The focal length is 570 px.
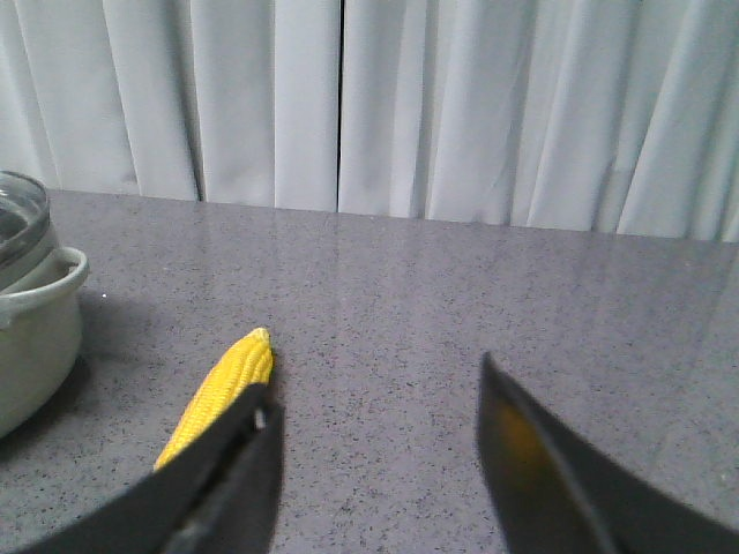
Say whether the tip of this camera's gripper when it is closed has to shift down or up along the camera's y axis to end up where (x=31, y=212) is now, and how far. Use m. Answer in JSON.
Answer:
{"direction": "up", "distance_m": 0.071}

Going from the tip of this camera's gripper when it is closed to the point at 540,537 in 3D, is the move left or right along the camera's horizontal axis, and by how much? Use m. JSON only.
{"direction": "right", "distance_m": 0.022}

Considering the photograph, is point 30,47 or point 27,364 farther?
point 30,47

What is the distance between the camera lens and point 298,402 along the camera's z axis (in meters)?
0.461

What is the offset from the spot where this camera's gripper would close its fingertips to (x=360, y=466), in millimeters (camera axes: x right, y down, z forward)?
(-7, 113, 289)

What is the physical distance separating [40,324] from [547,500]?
40.0 centimetres

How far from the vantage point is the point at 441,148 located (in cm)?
74.8

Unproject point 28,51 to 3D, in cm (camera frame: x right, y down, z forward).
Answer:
(-43.0, -27.0, 73.0)

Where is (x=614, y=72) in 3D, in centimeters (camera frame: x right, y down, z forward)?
(29.8, -22.9, 68.6)

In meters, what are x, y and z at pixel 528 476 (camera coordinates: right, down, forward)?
(0.025, 0.033, 0.088)

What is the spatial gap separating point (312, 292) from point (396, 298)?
3.59 inches

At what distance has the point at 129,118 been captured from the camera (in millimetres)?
760

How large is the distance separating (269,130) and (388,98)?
169mm

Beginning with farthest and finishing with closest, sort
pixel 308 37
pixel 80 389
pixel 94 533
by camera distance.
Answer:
pixel 308 37, pixel 80 389, pixel 94 533

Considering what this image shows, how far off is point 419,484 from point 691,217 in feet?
1.950

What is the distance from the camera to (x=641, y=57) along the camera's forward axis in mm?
682

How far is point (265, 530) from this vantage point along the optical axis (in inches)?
4.13

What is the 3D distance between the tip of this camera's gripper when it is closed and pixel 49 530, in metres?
0.332

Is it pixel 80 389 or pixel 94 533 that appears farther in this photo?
pixel 80 389

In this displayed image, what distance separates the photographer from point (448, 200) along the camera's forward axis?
0.788m

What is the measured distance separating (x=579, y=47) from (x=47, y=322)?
62.2cm

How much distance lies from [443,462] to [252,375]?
0.505 ft

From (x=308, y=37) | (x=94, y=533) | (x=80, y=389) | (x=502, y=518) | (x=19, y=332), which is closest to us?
(x=94, y=533)

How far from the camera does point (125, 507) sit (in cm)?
7.2

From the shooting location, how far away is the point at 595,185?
0.762 m

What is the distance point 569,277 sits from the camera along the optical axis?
2.204ft

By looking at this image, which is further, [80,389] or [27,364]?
[80,389]
